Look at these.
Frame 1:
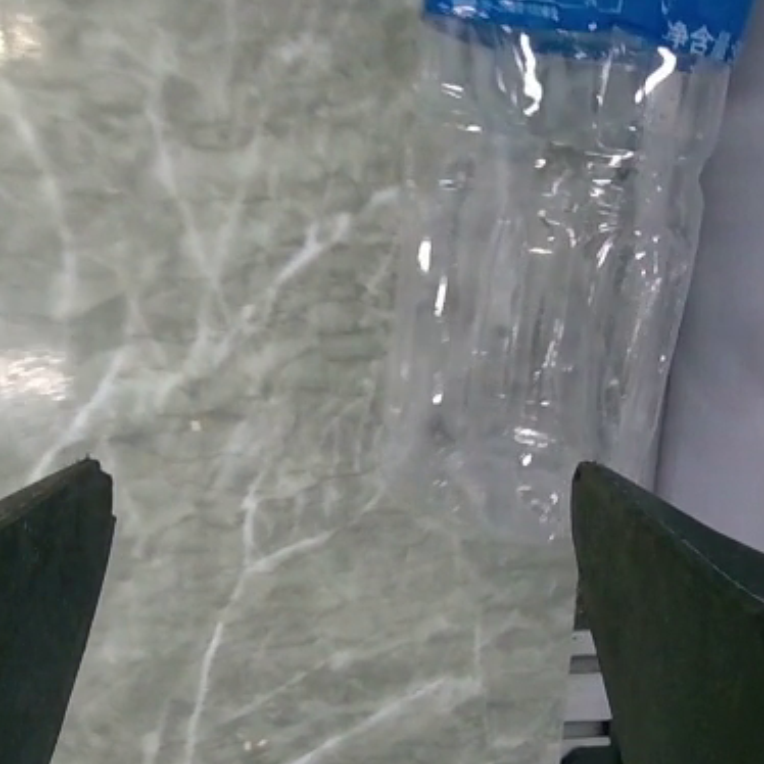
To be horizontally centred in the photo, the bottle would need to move left.
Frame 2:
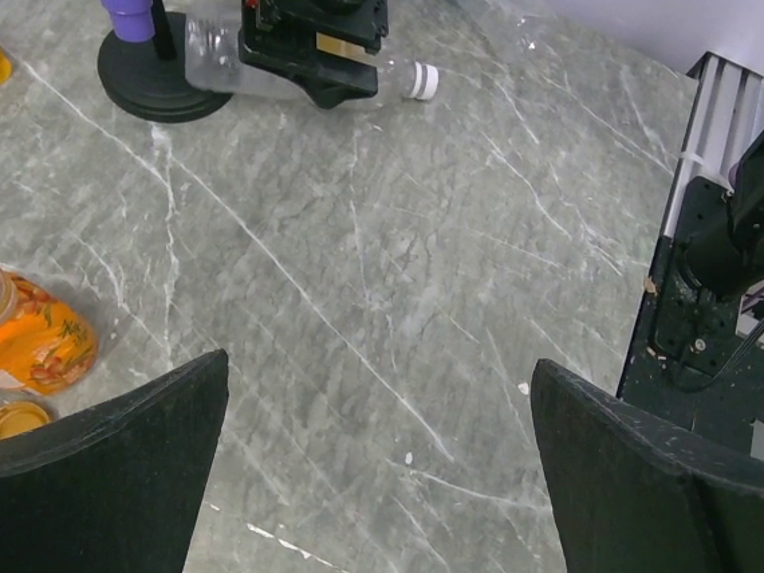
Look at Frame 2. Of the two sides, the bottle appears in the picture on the left.
